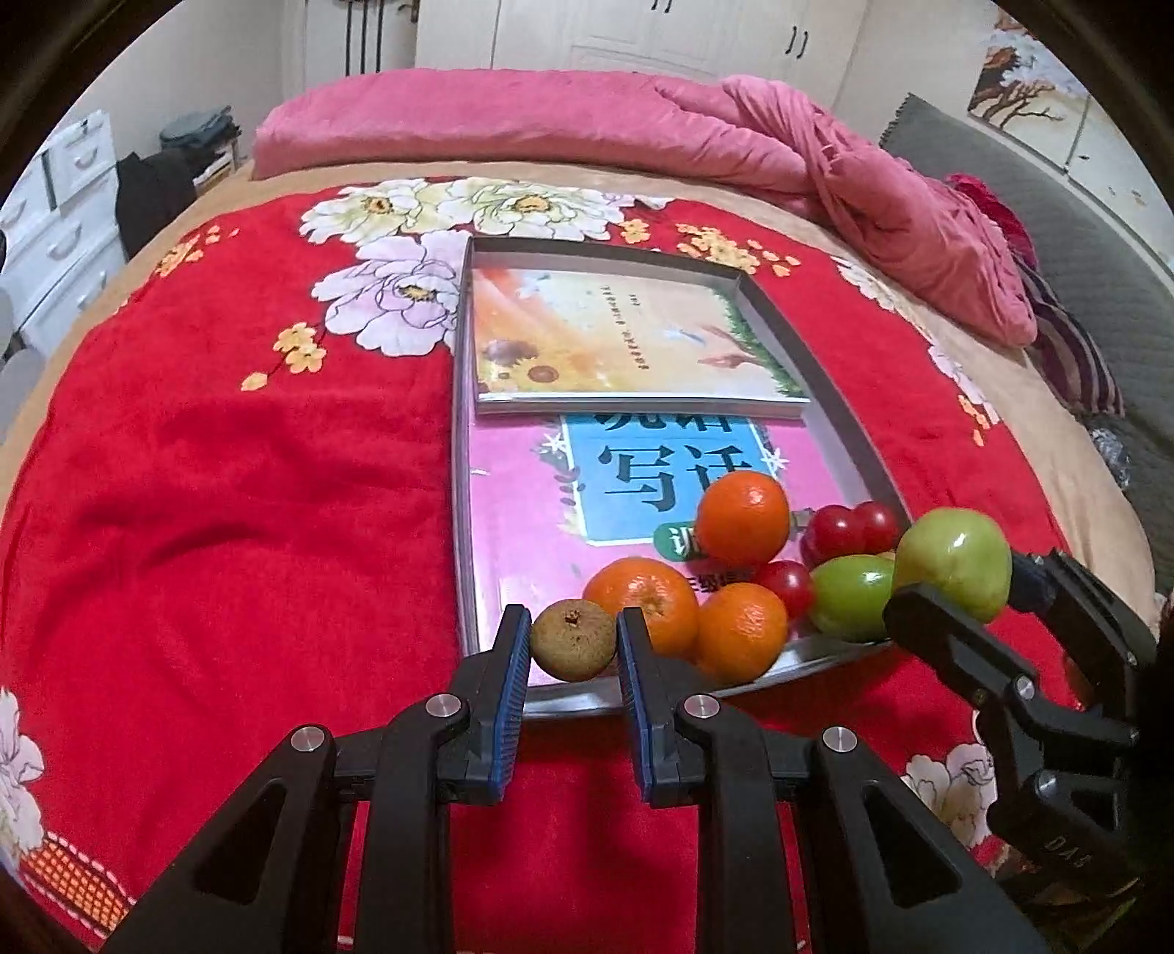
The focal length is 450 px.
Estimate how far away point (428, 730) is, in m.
0.071
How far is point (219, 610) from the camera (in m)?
0.146
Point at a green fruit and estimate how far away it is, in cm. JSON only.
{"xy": [853, 588], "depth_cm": 15.7}
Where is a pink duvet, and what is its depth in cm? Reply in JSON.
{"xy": [752, 133], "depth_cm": 54.2}
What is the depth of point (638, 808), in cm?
13.6
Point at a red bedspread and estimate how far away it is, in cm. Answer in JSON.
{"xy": [226, 544], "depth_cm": 16.5}
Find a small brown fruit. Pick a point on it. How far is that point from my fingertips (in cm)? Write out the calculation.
Where the fingertips would meet: at (577, 620), depth ≈ 13.1 cm
Small brown fruit: at (572, 634), depth ≈ 10.9 cm
Ahead = object depth - fingertip depth = 10.9 - 13.1 = -2.2 cm
Right of the fingertips ≈ -0.1 cm
Down from the fingertips ≈ -0.2 cm
Total distance = √(ahead² + right² + down²) = √((-2.2)² + (-0.1)² + (-0.2)²) = 2.2 cm
